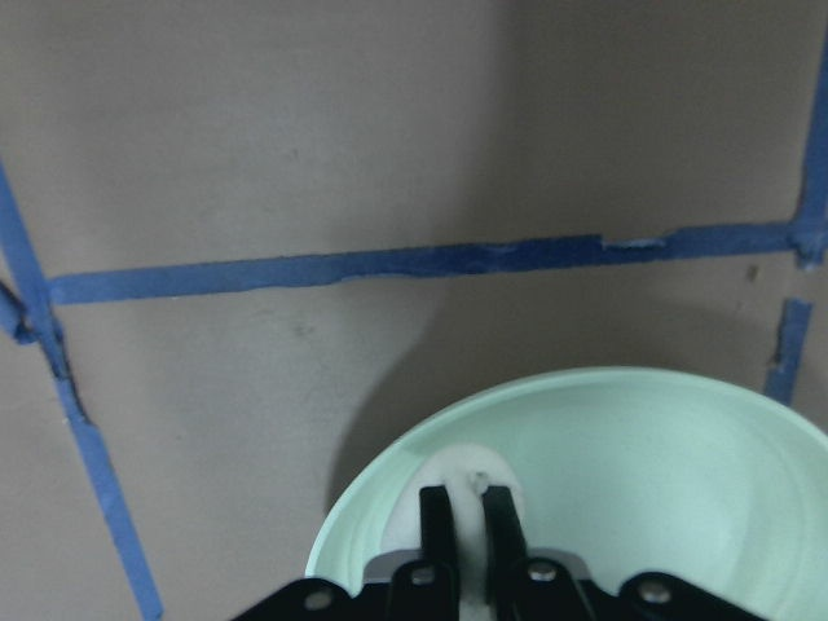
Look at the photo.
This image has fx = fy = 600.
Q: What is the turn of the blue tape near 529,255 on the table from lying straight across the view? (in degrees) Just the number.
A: 5
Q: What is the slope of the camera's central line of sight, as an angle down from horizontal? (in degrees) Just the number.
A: 66
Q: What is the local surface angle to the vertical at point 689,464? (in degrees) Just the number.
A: 78
